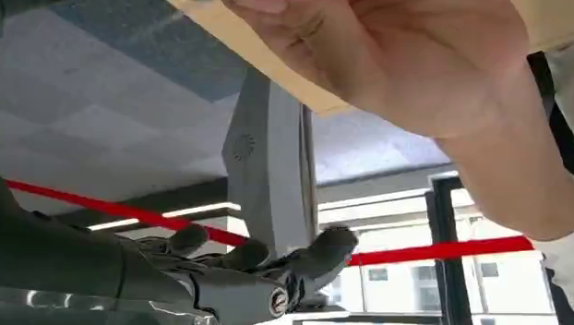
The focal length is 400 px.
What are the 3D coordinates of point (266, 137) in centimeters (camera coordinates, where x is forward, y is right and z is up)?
(129.3, -7.0, 8.2)

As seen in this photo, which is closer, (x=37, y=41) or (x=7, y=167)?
(x=37, y=41)

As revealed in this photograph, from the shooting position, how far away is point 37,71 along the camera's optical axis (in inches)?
69.18

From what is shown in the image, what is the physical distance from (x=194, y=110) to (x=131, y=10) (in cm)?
78.9

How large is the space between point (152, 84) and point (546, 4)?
1791 millimetres

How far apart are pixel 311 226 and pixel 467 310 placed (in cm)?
190.4

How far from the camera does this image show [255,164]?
1287mm

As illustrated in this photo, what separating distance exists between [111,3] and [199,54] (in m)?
0.42

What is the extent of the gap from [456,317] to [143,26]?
8.633ft

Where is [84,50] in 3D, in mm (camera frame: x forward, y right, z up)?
(1640, -876, 486)

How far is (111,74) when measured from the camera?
5.981ft

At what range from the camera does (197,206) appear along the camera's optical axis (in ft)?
10.83

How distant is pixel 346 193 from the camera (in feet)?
11.71

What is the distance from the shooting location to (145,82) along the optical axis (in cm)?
190.4

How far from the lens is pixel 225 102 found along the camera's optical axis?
2.12 metres

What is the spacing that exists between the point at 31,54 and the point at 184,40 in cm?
70.1

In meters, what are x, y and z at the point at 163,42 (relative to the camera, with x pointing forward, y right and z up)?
(1.624, -0.517, 0.501)

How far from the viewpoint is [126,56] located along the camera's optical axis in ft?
5.58

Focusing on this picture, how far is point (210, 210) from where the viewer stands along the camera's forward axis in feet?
10.66
